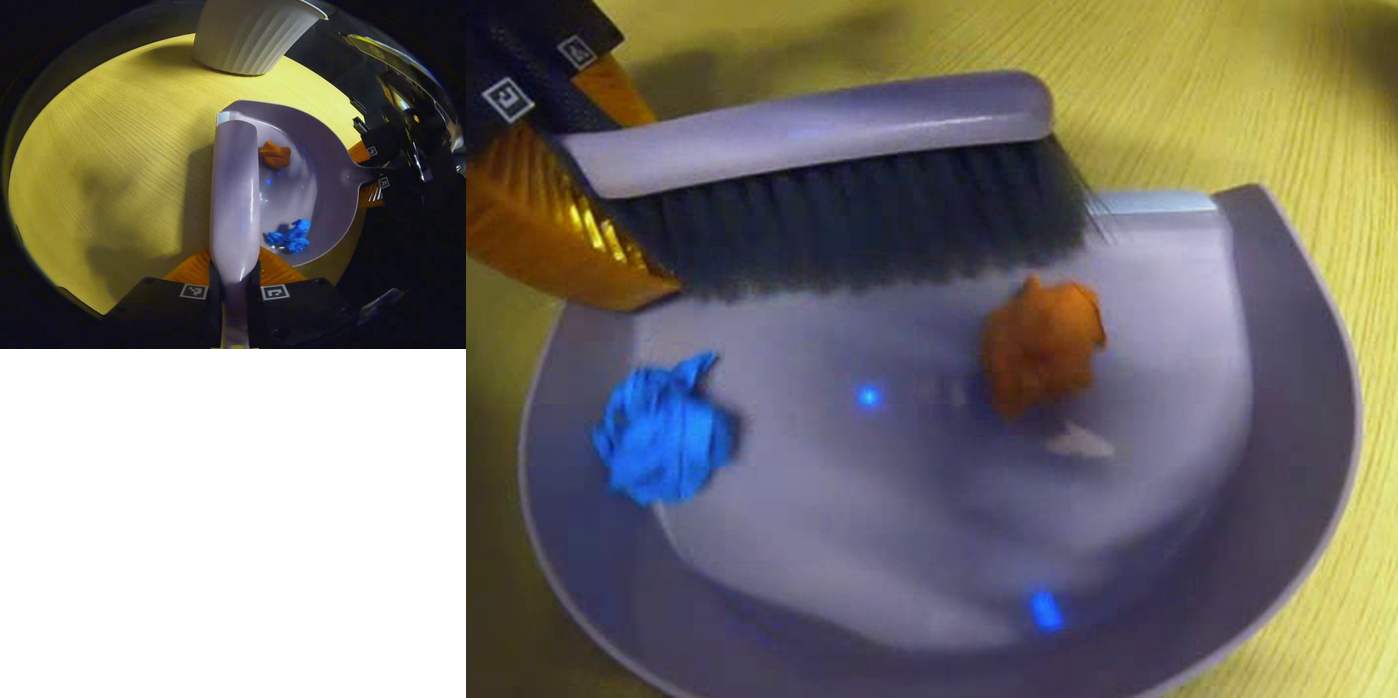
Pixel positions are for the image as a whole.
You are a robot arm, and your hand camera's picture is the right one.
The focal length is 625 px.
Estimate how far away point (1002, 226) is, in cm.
15.3
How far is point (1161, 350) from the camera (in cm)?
15.4
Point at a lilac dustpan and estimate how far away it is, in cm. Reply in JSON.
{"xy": [934, 498], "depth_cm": 15.4}
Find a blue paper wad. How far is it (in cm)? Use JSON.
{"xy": [662, 430], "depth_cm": 16.0}
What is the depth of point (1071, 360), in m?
0.15
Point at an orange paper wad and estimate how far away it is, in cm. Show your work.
Position in the image: (1041, 341)
Edge pixels: (980, 357), (1104, 329)
Size in the image = sqrt((1104 - 980)^2 + (357 - 329)^2) = 127 px
True size ≈ 3.3 cm
Distance from the camera = focal length * true size / size in the image = 625 * 3.3 / 127 = 16.2 cm
